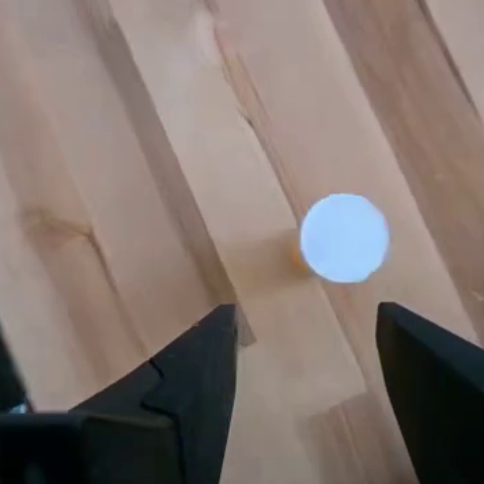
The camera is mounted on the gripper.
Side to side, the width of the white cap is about 2.7 cm.
